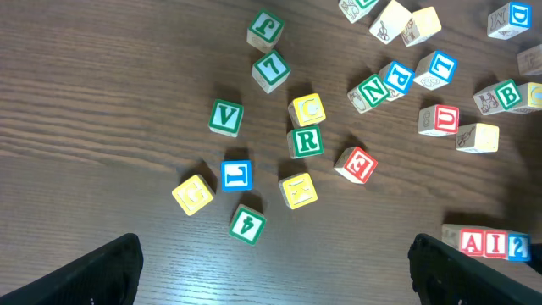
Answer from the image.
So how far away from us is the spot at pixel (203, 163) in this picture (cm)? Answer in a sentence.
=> Relative to the camera, the spot at pixel (203, 163) sits at a depth of 30.4 centimetres.
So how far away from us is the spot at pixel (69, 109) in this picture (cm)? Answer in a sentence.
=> Relative to the camera, the spot at pixel (69, 109) sits at a depth of 29.0 centimetres.
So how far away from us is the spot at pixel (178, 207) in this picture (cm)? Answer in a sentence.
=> Relative to the camera, the spot at pixel (178, 207) sits at a depth of 29.7 centimetres.
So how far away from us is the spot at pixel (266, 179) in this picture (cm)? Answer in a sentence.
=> Relative to the camera, the spot at pixel (266, 179) sits at a depth of 31.1 centimetres.
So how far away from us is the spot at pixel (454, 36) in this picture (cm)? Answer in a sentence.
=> Relative to the camera, the spot at pixel (454, 36) sits at a depth of 35.6 centimetres.
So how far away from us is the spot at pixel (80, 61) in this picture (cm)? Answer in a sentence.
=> Relative to the camera, the spot at pixel (80, 61) sits at a depth of 29.5 centimetres.
